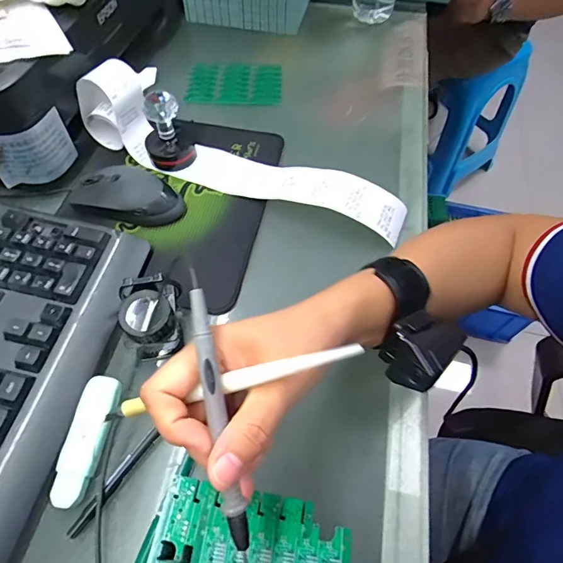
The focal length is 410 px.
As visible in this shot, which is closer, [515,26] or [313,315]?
[313,315]

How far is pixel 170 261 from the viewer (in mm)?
400

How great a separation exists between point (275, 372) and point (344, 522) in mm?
151

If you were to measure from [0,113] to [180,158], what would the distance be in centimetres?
16.7

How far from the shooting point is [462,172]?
4.592 feet

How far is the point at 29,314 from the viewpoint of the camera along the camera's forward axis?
0.328 metres

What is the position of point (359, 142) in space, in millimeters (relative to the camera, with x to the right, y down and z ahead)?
(110, -195, 572)

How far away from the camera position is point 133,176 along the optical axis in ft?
1.346

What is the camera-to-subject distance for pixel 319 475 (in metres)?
0.295

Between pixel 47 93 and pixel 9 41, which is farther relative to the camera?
pixel 47 93

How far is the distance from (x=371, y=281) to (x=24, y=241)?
0.299 m

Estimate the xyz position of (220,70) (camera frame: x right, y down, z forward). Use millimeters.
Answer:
(-85, -293, 567)

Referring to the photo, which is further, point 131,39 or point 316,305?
point 131,39

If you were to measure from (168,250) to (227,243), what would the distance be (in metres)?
0.059

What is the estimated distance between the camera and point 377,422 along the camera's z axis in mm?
314

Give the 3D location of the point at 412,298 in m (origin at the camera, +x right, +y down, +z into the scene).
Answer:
(0.092, 0.012, 0.287)

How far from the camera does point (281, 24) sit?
613mm

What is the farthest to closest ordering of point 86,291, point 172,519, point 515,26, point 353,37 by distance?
point 515,26 → point 353,37 → point 86,291 → point 172,519

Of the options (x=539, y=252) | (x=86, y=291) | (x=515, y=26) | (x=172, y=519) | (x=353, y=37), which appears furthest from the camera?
(x=515, y=26)

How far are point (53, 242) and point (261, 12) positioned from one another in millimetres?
470

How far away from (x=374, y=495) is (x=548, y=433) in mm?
434

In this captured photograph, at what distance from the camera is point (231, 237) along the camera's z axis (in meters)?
0.414

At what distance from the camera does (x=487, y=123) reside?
1351 mm
